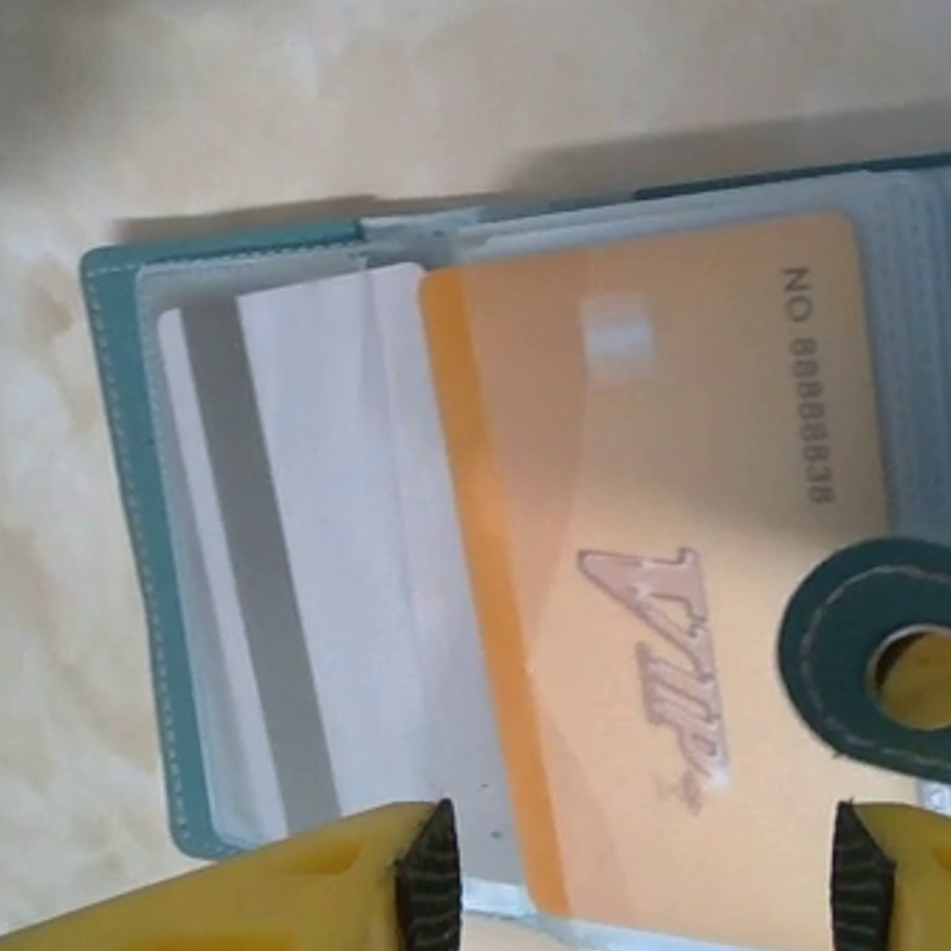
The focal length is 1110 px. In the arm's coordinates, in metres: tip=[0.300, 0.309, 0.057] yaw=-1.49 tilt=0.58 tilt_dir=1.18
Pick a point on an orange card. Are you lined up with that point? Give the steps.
Orange card: at (661, 424)
Where the gripper would land: (793, 714)
Gap right in the image ≈ -0.017 m
Gap up in the image ≈ 0.030 m
Image right, in the arm's axes = (cos(yaw), sin(yaw)) = (cos(-1.49), sin(-1.49)) = (0.081, -0.997)
Image up, in the arm's axes = (-sin(yaw), cos(yaw)) = (0.997, 0.081)
Move = gap right * image right + gap up * image up = -0.017 * (0.081, -0.997) + 0.030 * (0.997, 0.081) = (0.029, 0.019) m
New position = tip + move = (0.300, 0.309) + (0.029, 0.019) = (0.329, 0.328) m
Distance to move = sqrt(0.029^2 + 0.019^2) = 0.035 m
Lined up (within 0.02 m)? 0.035 >= 0.02, so no
